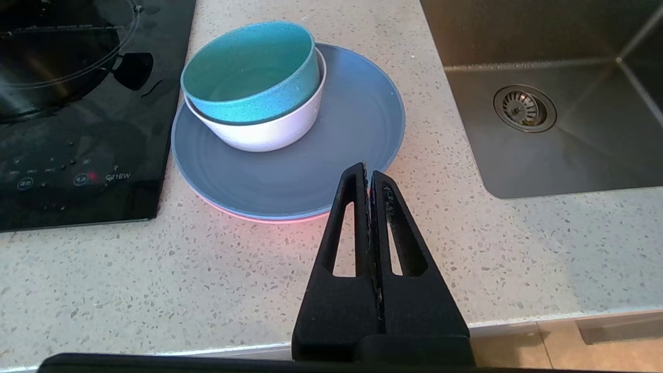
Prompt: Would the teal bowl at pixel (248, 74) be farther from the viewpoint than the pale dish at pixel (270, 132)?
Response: yes

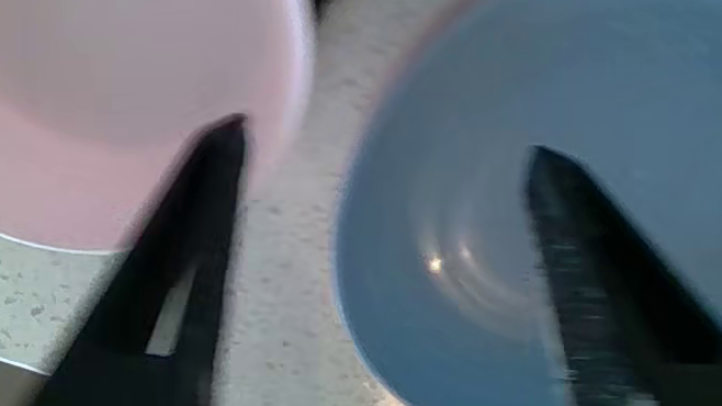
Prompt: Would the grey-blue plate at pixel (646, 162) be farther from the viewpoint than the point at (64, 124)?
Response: yes

